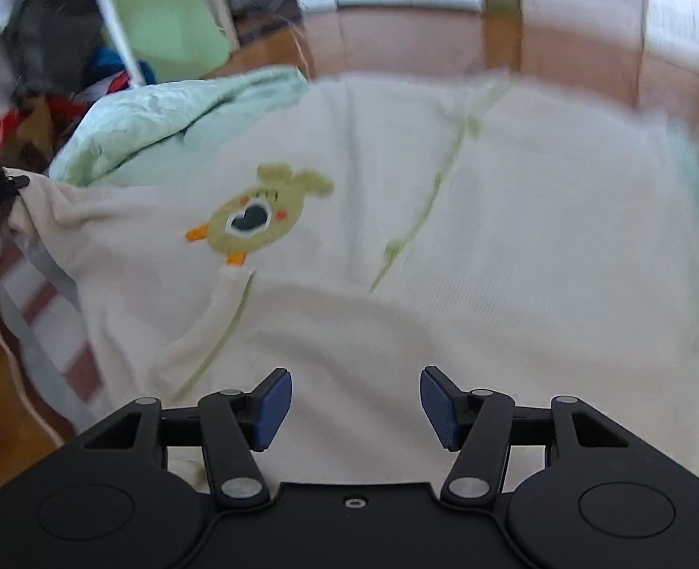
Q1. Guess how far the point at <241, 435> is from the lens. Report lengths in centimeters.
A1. 7.6 centimeters

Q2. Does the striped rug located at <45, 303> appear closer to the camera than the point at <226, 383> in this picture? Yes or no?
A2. No

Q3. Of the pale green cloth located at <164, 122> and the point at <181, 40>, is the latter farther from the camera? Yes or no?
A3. Yes

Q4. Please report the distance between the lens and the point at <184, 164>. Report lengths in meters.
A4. 0.496 meters

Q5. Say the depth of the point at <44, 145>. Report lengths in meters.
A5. 0.535 meters

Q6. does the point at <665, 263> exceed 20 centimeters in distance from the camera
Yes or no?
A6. Yes

